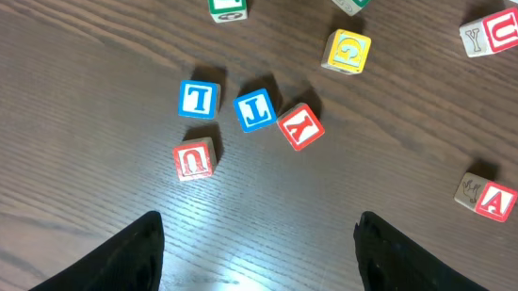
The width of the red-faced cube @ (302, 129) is 31mm.
